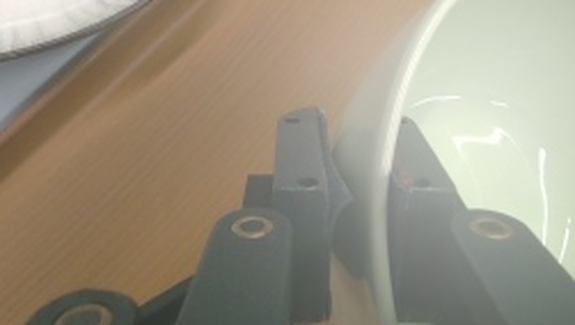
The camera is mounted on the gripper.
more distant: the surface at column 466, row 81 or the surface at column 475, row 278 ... the surface at column 466, row 81
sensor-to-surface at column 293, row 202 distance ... 8.0cm
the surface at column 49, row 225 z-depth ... 16.1cm
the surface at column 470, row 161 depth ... 19.2cm
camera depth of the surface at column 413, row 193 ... 7.7cm
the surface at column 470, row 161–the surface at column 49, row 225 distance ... 15.2cm
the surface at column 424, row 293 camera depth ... 8.2cm
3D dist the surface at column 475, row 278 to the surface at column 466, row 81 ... 13.3cm
